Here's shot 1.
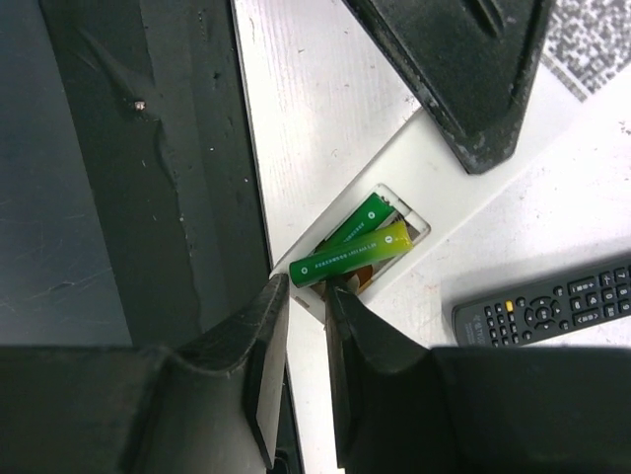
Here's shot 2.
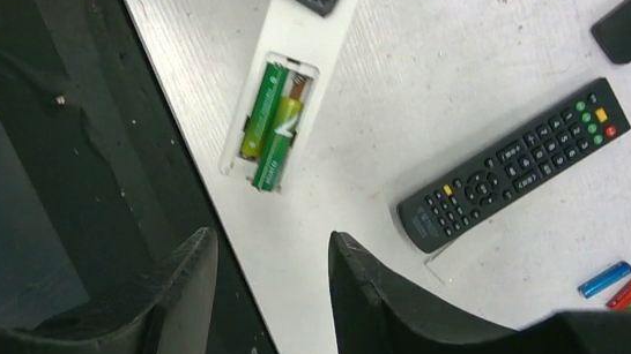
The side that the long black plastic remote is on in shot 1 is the right.
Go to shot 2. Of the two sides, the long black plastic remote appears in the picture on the right.
